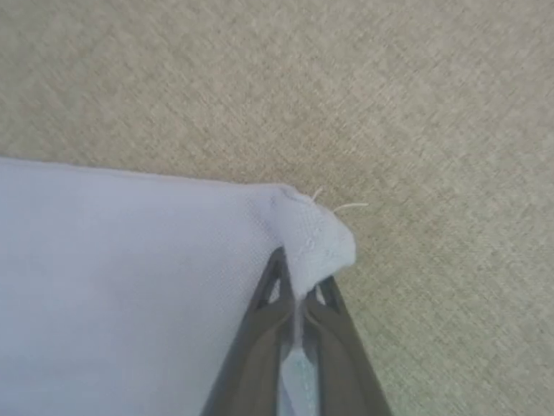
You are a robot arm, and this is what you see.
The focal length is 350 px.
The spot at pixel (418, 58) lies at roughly 12.6 cm from the camera.
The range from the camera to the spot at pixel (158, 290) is 10.9 cm.
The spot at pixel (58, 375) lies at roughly 10.7 cm from the camera.
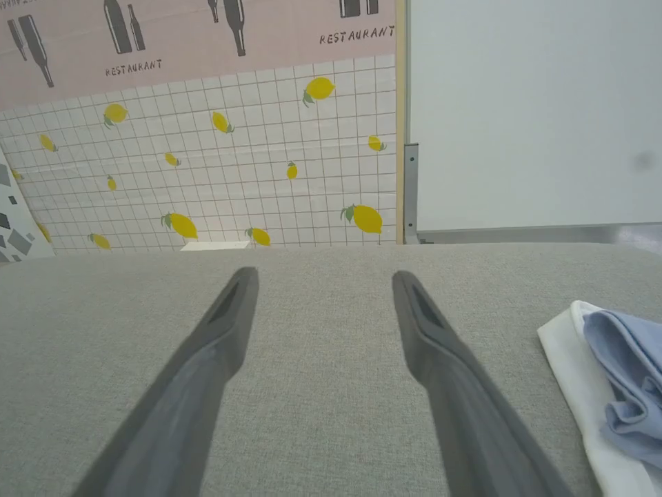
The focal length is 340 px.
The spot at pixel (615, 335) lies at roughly 22.8 cm from the camera.
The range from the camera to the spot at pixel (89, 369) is 29.5 cm.
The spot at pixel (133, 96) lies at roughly 92.2 cm from the camera.
